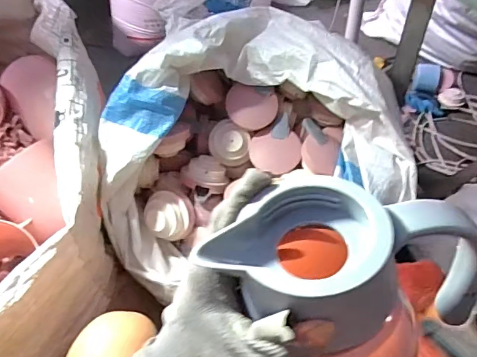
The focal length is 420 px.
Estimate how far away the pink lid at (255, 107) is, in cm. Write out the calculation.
Opposite edges: (225, 106), (278, 106)
Actual size: about 9.0 cm
Size in pixels = 278 - 225 = 53 px
Depth = focal length * actual size / size in pixels = 420 * 9.0 / 53 = 71.3 cm
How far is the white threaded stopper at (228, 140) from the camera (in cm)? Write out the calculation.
Opposite edges: (228, 119), (228, 166)
Actual size: about 8.2 cm
Size in pixels = 166 - 119 = 47 px
Depth = focal length * actual size / size in pixels = 420 * 8.2 / 47 = 73.3 cm
